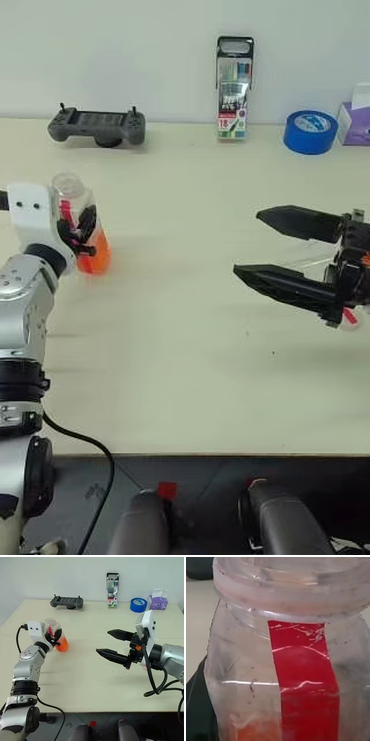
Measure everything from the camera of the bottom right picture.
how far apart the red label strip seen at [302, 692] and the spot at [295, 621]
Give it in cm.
1.7 cm
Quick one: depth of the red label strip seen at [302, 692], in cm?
5.7 cm
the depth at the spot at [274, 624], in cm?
6.4 cm
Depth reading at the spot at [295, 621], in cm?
6.4 cm
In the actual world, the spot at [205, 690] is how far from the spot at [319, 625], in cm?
3.4 cm
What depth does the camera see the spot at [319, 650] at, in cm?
6.2 cm
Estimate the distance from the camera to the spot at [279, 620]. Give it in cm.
6.4 cm
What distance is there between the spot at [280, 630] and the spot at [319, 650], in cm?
1.0 cm
